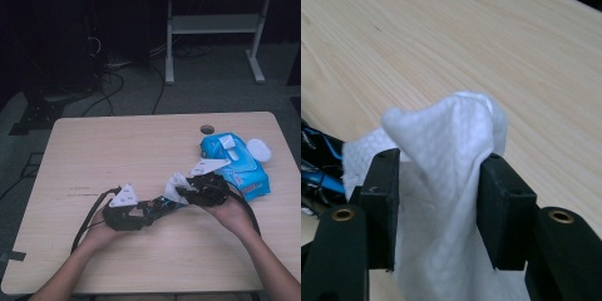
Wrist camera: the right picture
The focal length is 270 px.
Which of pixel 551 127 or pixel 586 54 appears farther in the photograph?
pixel 586 54

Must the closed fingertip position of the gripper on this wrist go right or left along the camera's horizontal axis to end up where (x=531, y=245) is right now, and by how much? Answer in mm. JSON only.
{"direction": "right", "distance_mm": 29}

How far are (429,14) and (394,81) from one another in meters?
0.126

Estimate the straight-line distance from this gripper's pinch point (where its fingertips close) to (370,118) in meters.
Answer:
0.130

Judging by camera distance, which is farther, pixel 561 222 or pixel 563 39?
pixel 563 39

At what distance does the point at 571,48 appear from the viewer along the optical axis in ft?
1.059

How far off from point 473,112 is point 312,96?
18.1cm

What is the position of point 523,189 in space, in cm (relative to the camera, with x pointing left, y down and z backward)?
(-1.8, 1.0, -7.5)

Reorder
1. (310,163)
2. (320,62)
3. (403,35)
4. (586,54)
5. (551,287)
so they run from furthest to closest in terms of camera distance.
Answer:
(586,54)
(403,35)
(320,62)
(310,163)
(551,287)

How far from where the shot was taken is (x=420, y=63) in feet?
0.895

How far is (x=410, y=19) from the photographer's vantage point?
1.033ft

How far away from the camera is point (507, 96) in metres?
0.263

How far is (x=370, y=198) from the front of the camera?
0.067 metres

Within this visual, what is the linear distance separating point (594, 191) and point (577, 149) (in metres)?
0.037

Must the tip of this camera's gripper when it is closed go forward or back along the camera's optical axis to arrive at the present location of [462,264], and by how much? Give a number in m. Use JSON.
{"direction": "back", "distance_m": 0.023}

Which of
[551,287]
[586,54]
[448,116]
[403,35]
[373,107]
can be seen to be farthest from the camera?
[586,54]

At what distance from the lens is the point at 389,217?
0.069m

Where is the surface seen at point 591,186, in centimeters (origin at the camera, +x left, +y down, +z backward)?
(-10.3, 2.7, -22.2)

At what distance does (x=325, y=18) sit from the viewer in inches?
11.61

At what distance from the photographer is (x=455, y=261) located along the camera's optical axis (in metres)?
0.088

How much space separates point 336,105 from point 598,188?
0.218 m

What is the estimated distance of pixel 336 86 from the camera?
238mm

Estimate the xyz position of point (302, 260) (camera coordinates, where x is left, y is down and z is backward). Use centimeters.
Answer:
(3.3, 2.4, -5.6)

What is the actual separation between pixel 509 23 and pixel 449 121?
0.283 m

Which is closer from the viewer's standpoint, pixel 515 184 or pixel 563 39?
pixel 515 184

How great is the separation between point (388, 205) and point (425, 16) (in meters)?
0.308

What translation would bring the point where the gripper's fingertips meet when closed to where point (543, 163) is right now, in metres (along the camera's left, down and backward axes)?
(-0.080, 0.004, -0.114)
